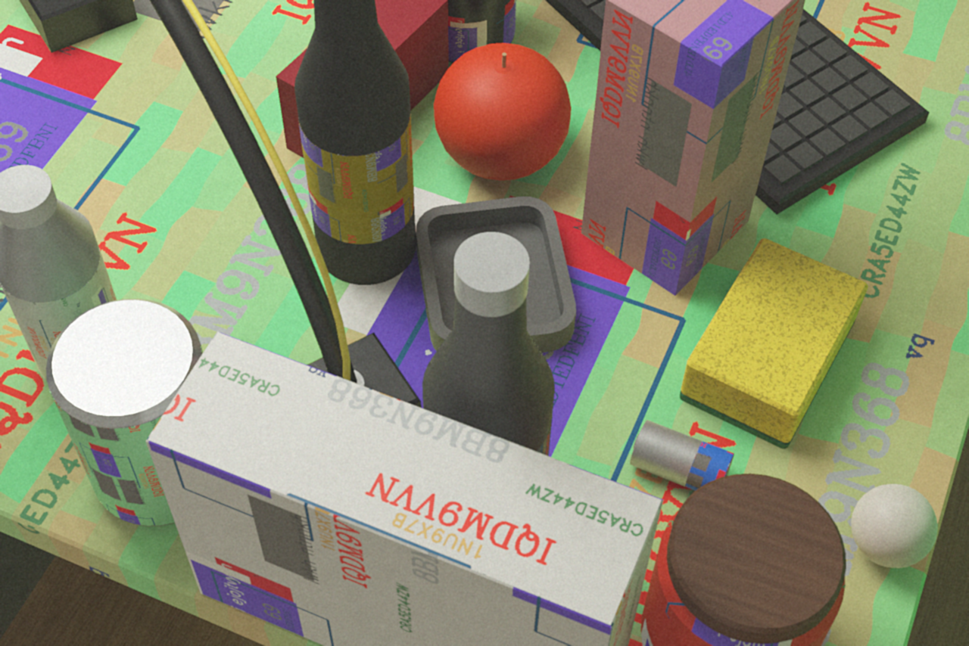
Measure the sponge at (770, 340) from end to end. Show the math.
True size ≈ 10.6 cm
Opposite edges: (727, 422), (814, 260)
Size in the image = √((814 - 727)² + (422 - 260)²) = 184 px
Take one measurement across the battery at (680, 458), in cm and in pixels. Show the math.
True size ≈ 2.5 cm
Opposite edges: (672, 480), (689, 436)
Size in the image = √((689 - 672)² + (480 - 436)²) = 47 px
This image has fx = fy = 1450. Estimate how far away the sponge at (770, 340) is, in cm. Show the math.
Distance = focal length · true size / size in the image = 1450 · 10.6 / 184 = 83.5 cm
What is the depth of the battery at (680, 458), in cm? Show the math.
Distance = focal length · true size / size in the image = 1450 · 2.5 / 47 = 77.1 cm
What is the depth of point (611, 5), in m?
0.723
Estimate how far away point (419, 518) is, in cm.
59.4
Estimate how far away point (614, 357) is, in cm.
82.8
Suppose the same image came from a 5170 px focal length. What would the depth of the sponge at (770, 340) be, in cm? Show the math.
Distance = focal length · true size / size in the image = 5170 · 10.6 / 184 = 297.8 cm
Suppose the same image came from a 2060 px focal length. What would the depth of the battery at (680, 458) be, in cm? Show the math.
Distance = focal length · true size / size in the image = 2060 · 2.5 / 47 = 109.6 cm
